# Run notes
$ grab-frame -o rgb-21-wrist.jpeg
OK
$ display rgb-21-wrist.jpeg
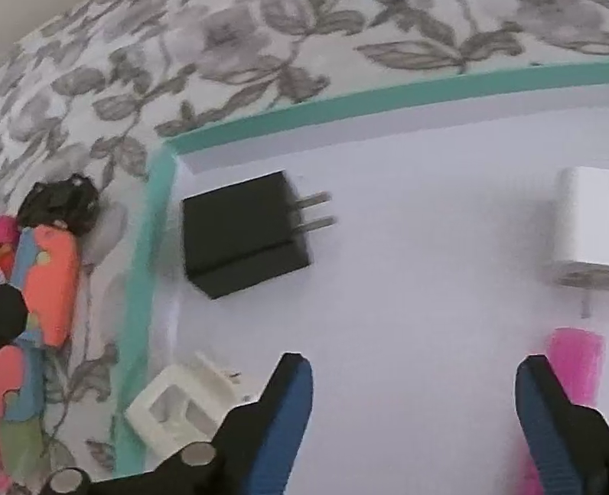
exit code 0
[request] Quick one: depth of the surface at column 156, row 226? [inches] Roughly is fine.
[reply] 9
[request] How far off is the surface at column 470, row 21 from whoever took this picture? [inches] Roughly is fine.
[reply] 10
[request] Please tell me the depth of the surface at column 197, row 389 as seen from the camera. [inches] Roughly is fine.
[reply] 7
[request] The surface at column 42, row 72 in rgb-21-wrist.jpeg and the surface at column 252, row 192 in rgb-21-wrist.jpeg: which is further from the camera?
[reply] surface at column 42, row 72 in rgb-21-wrist.jpeg
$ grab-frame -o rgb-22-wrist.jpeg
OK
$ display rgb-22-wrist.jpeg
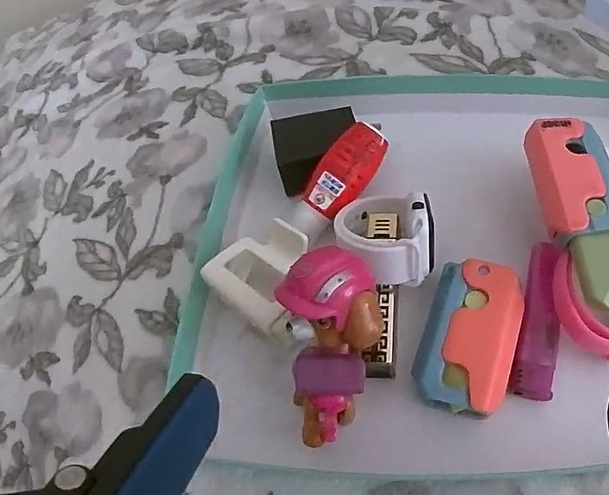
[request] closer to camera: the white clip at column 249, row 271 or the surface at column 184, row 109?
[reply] white clip at column 249, row 271
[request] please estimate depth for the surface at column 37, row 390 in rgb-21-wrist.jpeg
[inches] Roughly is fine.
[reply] 9
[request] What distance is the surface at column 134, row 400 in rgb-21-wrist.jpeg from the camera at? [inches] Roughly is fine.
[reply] 7
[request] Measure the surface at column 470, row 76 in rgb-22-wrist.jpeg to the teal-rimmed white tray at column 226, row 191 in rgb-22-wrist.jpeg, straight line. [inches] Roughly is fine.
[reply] 7
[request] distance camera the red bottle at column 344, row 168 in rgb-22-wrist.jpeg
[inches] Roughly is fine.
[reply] 10
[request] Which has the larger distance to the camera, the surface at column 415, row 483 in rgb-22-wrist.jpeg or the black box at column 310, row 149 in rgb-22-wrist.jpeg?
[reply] black box at column 310, row 149 in rgb-22-wrist.jpeg
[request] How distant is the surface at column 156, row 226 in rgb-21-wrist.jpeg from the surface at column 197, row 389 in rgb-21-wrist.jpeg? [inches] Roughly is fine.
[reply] 3
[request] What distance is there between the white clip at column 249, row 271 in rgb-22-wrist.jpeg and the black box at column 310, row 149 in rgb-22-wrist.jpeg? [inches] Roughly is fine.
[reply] 3
